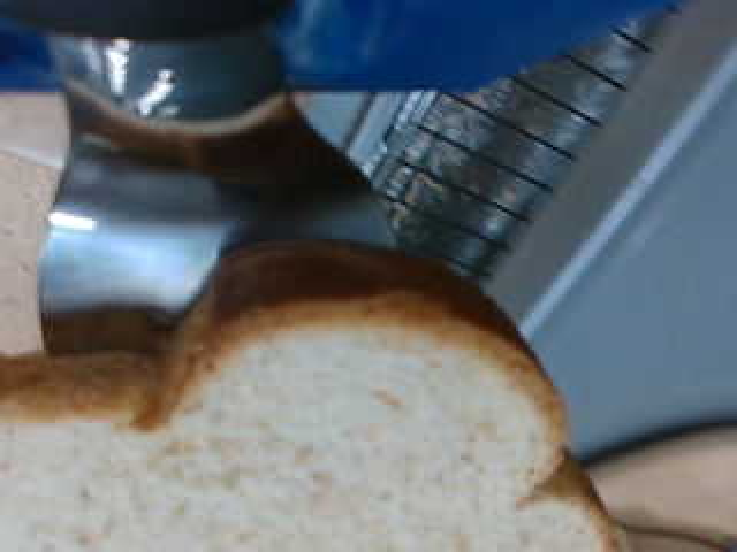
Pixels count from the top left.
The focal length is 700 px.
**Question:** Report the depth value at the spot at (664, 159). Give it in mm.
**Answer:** approx. 200 mm

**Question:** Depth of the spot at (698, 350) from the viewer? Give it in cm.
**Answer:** approx. 24.1 cm

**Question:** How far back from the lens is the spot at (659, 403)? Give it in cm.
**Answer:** approx. 25.4 cm

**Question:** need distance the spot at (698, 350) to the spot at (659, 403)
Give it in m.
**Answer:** approx. 0.025 m

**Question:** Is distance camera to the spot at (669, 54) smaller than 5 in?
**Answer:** no

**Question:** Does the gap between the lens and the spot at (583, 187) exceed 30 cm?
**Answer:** no

